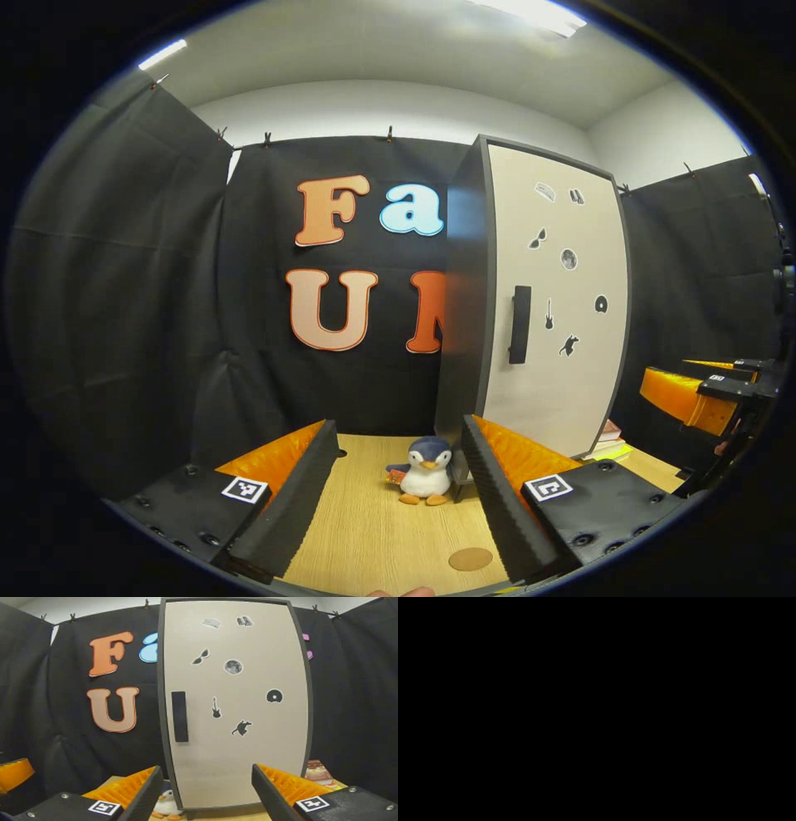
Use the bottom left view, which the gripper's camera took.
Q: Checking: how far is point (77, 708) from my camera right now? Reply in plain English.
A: Point (77, 708) appears at a camera distance of 1.026 meters.
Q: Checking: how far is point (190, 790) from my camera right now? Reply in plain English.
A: Point (190, 790) appears at a camera distance of 0.498 meters.
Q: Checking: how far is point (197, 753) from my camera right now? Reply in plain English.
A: Point (197, 753) appears at a camera distance of 0.472 meters.
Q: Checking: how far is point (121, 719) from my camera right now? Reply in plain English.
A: Point (121, 719) appears at a camera distance of 1.030 meters.
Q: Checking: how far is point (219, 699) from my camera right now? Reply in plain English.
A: Point (219, 699) appears at a camera distance of 0.460 meters.
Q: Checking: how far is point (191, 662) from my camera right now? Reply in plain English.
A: Point (191, 662) appears at a camera distance of 0.457 meters.
